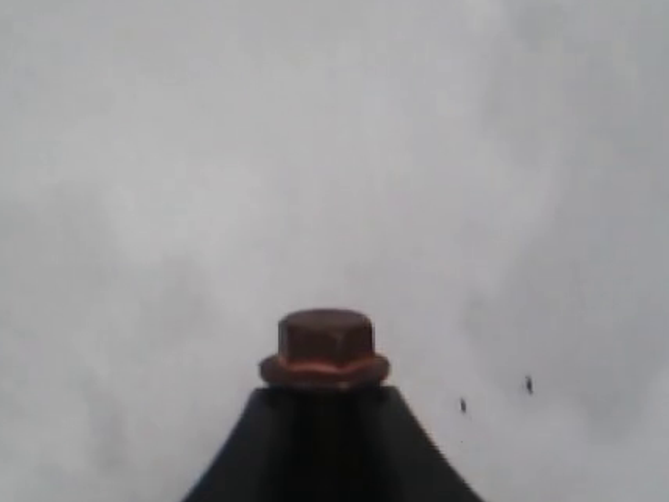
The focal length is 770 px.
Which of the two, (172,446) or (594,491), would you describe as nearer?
(172,446)

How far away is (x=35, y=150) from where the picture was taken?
0.20 metres

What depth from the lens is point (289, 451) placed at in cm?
9.7

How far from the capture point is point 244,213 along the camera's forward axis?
218mm

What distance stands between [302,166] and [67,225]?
0.224 feet

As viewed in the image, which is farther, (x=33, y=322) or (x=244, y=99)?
(x=244, y=99)

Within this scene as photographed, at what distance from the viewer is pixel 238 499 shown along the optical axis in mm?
84

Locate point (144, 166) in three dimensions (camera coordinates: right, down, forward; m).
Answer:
(-0.052, -0.023, 0.208)

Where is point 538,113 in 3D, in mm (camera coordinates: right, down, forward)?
(68, -46, 261)

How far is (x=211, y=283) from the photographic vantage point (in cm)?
21.2

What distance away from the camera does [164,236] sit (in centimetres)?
20.8

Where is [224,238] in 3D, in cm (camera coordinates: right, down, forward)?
(-3.1, -0.4, 21.5)

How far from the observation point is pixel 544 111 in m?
0.26

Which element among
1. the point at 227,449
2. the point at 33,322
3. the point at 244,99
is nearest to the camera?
the point at 227,449

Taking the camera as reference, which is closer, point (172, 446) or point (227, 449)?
point (227, 449)

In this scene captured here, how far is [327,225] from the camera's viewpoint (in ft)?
0.74

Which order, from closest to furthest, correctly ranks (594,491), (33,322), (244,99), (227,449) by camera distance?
(227,449) < (33,322) < (244,99) < (594,491)

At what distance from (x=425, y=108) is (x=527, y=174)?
0.136 ft

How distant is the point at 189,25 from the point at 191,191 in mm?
48

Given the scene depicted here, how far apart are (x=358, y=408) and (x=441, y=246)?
0.14 metres

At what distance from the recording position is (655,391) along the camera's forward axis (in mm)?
265

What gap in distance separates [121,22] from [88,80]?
1.9cm

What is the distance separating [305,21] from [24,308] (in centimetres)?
11.5
